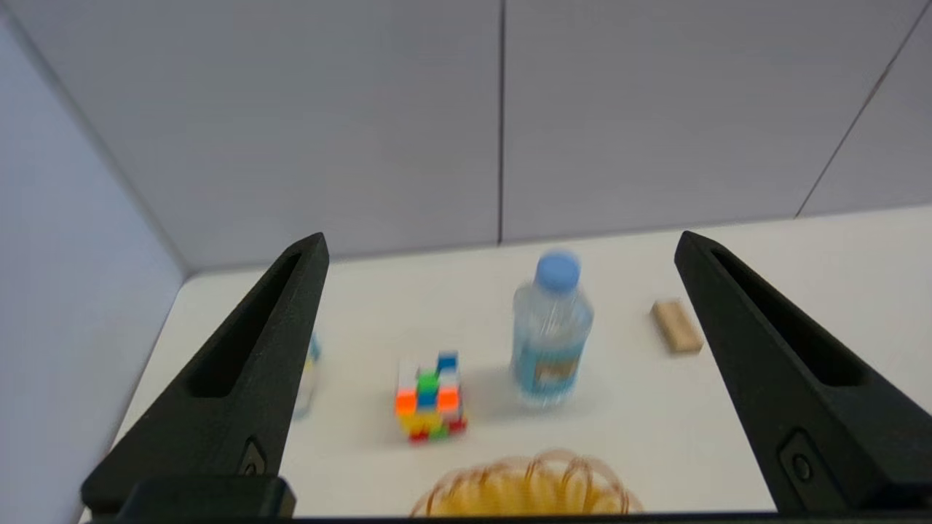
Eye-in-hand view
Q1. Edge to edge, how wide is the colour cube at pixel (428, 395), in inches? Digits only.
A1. 2.3

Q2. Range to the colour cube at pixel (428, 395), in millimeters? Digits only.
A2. 415

